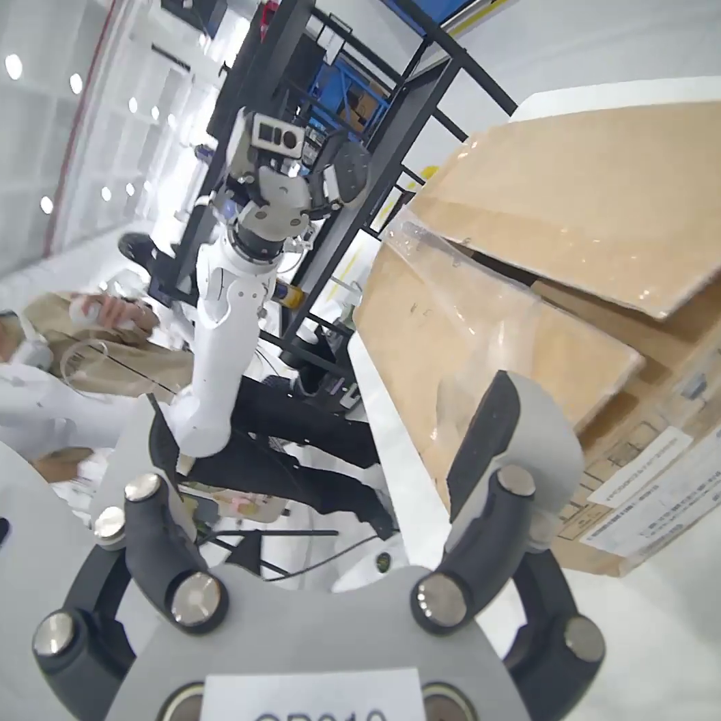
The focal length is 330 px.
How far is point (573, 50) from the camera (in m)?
1.46
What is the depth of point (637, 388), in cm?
13.5
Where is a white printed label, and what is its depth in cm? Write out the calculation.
Position in the image: (670, 444)
Opposite edges: (601, 504), (683, 433)
Size in the image = sqrt((683 - 601)^2 + (504 - 433)^2) = 108 px
Real size: about 5.2 cm
Distance = focal length * real size / size in the image = 330 * 5.2 / 108 = 15.9 cm
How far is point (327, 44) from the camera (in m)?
3.05
